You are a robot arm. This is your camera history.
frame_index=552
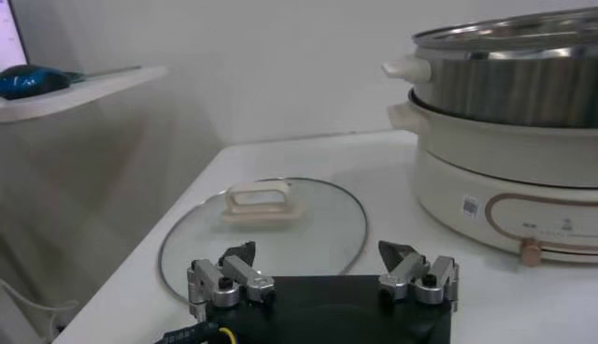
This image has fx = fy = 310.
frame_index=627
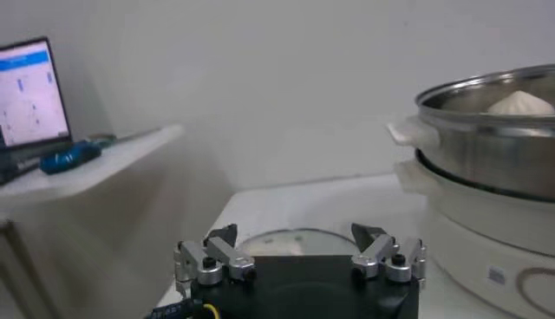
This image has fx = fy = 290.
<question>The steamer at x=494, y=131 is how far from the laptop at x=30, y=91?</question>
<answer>Going straight from the laptop at x=30, y=91 to the steamer at x=494, y=131 covers 88.4 cm.</answer>
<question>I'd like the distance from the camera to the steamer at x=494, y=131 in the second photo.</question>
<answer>Seen from the camera, the steamer at x=494, y=131 in the second photo lies at a depth of 24.5 cm.</answer>
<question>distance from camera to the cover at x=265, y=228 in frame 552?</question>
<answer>The camera's distance to the cover at x=265, y=228 in frame 552 comes out to 43.3 cm.</answer>
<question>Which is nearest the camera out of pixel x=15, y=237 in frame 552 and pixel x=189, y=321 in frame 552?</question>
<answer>Checking pixel x=15, y=237 in frame 552 against pixel x=189, y=321 in frame 552, the one with less depth is pixel x=189, y=321 in frame 552.</answer>
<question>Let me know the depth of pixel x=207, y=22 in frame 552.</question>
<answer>From where the picture was taken, pixel x=207, y=22 in frame 552 is about 65.7 cm away.</answer>
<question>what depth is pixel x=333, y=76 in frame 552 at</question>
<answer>In camera coordinates, pixel x=333, y=76 in frame 552 has a depth of 68.4 cm.</answer>
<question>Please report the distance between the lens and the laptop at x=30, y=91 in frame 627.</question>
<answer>The range from the camera to the laptop at x=30, y=91 in frame 627 is 65.8 cm.</answer>
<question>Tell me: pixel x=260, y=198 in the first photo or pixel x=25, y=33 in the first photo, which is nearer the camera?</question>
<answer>Comparing how far pixel x=260, y=198 in the first photo and pixel x=25, y=33 in the first photo are from the camera, the nearer is pixel x=260, y=198 in the first photo.</answer>
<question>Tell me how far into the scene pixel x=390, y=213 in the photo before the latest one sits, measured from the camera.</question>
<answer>Relative to the camera, pixel x=390, y=213 in the photo before the latest one sits at a depth of 43.1 cm.</answer>
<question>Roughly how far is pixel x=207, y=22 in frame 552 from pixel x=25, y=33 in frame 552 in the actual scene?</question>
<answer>From pixel x=207, y=22 in frame 552 to pixel x=25, y=33 in frame 552 it is 43.0 cm.</answer>
